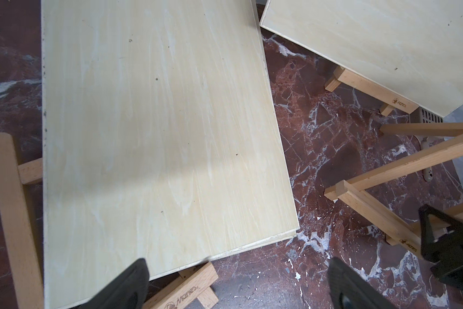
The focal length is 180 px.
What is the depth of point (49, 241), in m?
0.17
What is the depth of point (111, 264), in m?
0.18
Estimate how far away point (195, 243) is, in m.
0.22
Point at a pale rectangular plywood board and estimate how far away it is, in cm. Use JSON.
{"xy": [167, 186], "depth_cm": 22.2}
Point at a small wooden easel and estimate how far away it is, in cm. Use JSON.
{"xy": [394, 100], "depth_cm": 36.8}
